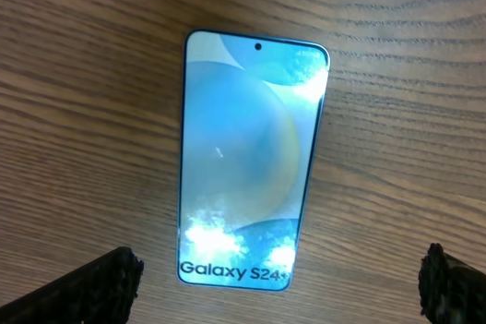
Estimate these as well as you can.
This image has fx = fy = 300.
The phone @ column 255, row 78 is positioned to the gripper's left.
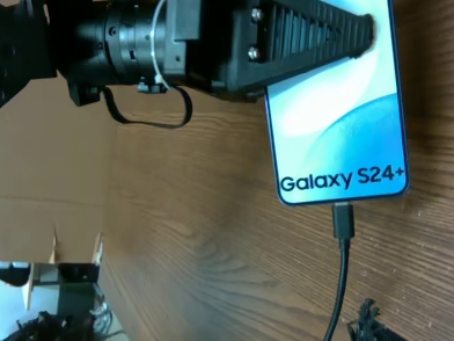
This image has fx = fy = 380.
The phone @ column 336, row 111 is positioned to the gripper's right.
